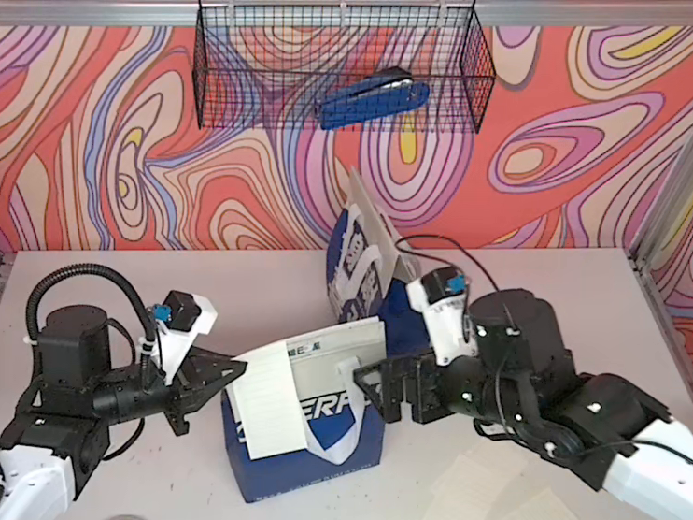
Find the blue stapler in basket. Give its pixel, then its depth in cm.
(386, 93), 91.0 cm
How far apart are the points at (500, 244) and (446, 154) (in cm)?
22.5
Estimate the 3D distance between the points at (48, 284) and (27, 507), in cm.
18.4
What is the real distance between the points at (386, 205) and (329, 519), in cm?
55.4
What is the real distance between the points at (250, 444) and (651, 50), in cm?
79.2
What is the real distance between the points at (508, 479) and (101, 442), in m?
0.582
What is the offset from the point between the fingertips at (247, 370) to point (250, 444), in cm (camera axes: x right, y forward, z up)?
0.1, 4.1, -9.0
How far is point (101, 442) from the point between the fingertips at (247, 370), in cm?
19.0
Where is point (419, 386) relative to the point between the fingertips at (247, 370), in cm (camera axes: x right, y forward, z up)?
17.2, -11.1, -0.7
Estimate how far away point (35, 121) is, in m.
1.059
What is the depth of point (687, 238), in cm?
114.0
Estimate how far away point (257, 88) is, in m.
1.024
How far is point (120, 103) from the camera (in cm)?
103.9
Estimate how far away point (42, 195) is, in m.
1.166
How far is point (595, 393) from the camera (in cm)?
56.3
